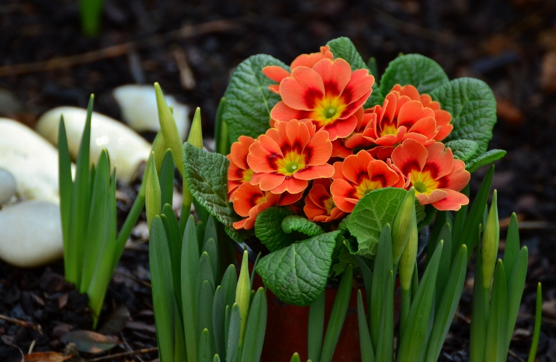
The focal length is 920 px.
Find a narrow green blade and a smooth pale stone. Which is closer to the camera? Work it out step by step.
Narrow green blade: pixel (79, 205), depth ≈ 41.8 cm
Smooth pale stone: pixel (100, 139), depth ≈ 55.3 cm
Compare the depths: 41.8 < 55.3
Closer to the camera: narrow green blade
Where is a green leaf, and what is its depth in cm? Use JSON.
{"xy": [420, 313], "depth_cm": 35.4}
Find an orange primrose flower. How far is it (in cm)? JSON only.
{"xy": [325, 95], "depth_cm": 38.3}
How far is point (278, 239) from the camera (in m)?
0.37
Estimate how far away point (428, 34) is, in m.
0.77
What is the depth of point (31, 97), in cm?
66.6
